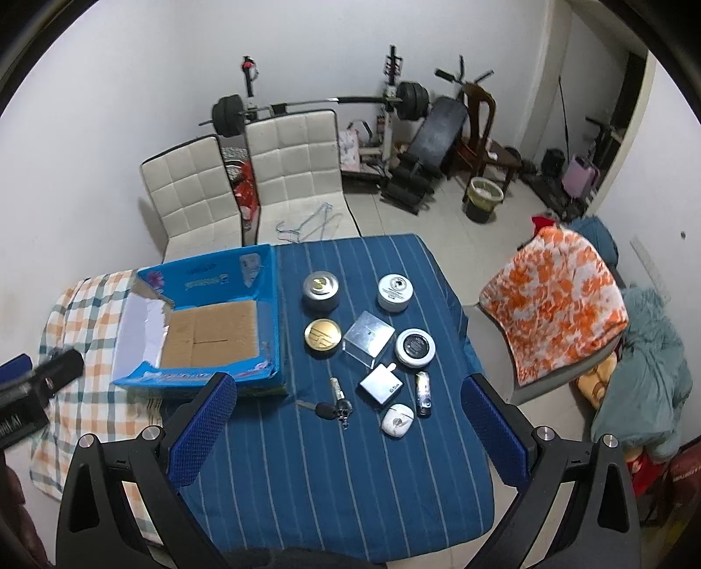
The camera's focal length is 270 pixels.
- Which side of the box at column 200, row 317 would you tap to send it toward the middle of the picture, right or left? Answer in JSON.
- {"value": "left"}
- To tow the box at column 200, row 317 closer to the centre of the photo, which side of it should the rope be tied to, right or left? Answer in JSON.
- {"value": "right"}
